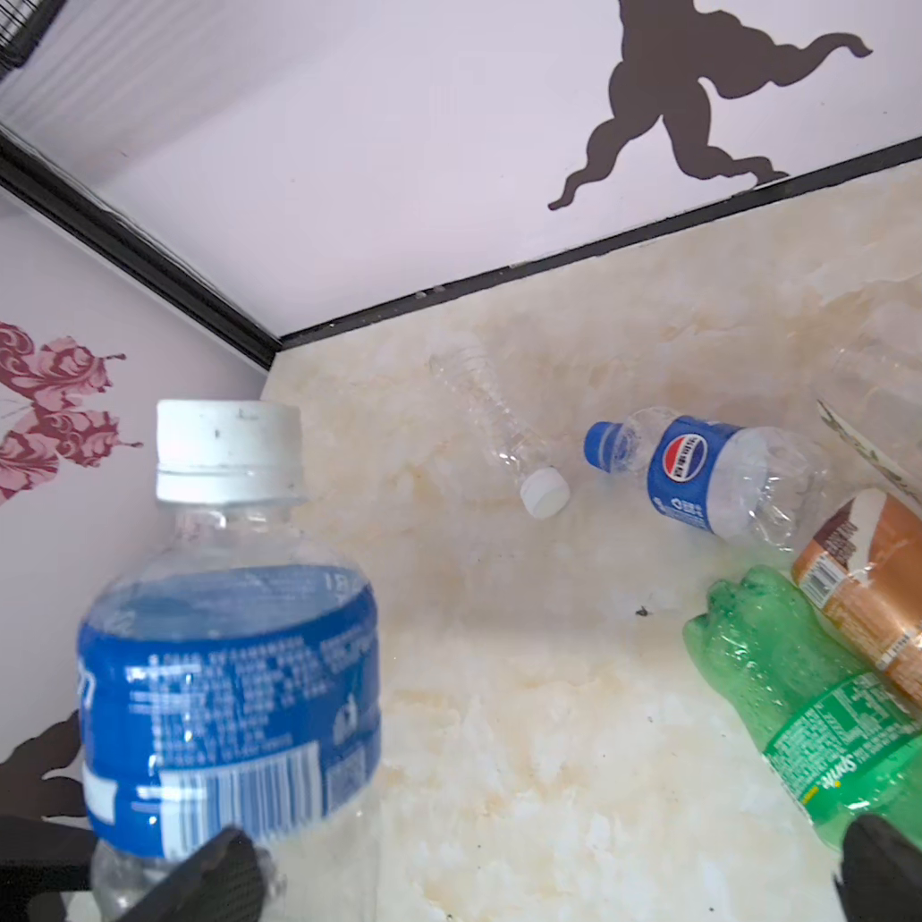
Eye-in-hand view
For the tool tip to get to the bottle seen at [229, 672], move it 6.0 centimeters left, 0.9 centimeters up and 3.0 centimeters forward.
